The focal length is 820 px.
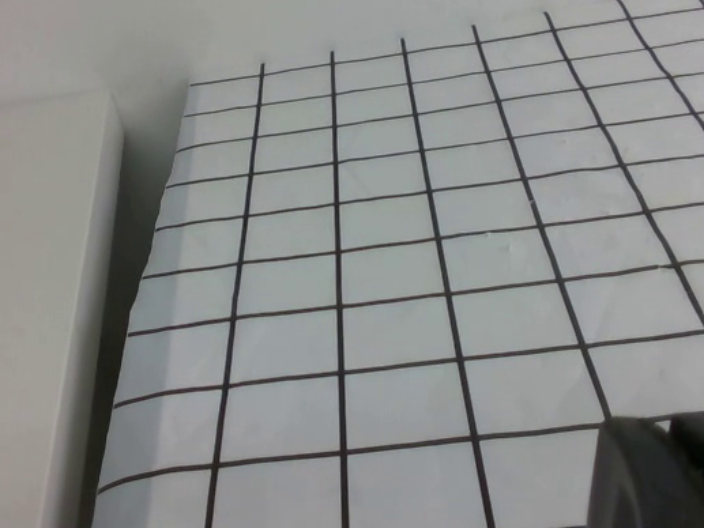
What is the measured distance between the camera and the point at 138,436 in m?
0.35

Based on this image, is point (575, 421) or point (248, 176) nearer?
point (575, 421)

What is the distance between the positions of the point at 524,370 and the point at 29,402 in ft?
0.73

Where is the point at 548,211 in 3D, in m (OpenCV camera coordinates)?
(0.100, -0.027, 0.422)

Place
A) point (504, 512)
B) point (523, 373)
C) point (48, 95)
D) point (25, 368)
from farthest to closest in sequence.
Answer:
point (48, 95)
point (25, 368)
point (523, 373)
point (504, 512)

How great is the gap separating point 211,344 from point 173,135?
29.1 centimetres

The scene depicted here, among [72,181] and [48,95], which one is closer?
[72,181]

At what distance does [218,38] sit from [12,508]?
14.38 inches

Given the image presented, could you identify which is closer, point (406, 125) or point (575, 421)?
point (575, 421)

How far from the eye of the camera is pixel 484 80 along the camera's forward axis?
53.3cm

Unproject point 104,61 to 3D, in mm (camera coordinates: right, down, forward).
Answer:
(-178, -145, 590)

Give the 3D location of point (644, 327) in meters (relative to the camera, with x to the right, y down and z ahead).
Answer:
(0.123, 0.027, 0.352)

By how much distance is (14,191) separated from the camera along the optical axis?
1.702 feet

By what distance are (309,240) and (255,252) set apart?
30 mm

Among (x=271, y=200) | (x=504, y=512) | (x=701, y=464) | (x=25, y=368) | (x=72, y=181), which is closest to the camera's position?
(x=701, y=464)

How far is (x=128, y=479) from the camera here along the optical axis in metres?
0.33

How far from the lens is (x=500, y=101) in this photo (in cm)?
51.0

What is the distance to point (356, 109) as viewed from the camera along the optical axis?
1.742ft

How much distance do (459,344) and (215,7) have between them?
0.33 metres

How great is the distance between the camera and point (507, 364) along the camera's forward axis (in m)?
0.35

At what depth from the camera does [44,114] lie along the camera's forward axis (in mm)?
595

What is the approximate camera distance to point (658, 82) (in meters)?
0.50

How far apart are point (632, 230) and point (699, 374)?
0.307ft
